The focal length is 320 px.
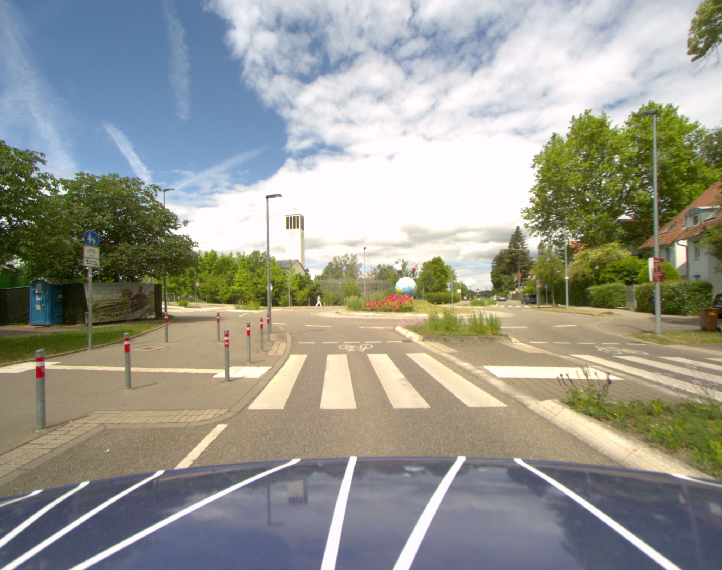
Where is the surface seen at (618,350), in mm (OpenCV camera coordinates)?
(7535, 1937, 9581)

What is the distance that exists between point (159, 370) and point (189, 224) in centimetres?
1485

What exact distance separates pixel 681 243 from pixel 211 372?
38.2 metres

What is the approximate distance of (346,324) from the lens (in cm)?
1706

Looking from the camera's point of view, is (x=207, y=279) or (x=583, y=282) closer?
(x=583, y=282)

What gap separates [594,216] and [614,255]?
544 centimetres

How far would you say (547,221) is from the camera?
1701 inches

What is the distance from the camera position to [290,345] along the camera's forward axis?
1029 cm

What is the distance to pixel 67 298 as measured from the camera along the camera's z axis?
14.5 metres

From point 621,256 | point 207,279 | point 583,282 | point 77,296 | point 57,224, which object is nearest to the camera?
point 57,224

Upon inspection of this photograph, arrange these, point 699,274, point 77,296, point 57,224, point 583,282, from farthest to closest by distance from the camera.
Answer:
point 583,282 → point 699,274 → point 77,296 → point 57,224

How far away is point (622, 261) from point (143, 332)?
39.0 metres

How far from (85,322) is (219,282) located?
33.7m

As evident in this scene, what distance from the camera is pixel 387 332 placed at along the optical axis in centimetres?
1349

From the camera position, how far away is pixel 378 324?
17181 millimetres

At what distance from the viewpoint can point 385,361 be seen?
7.87 metres

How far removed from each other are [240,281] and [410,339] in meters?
44.2

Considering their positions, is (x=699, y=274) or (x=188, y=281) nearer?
(x=699, y=274)

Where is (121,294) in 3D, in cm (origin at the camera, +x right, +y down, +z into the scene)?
(-1194, 48, 1561)

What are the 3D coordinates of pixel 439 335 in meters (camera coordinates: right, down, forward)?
(2.64, 1.76, 10.98)

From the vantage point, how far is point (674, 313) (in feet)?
71.1

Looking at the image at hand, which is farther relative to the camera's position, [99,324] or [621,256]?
[621,256]

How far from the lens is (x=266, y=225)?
1154 cm
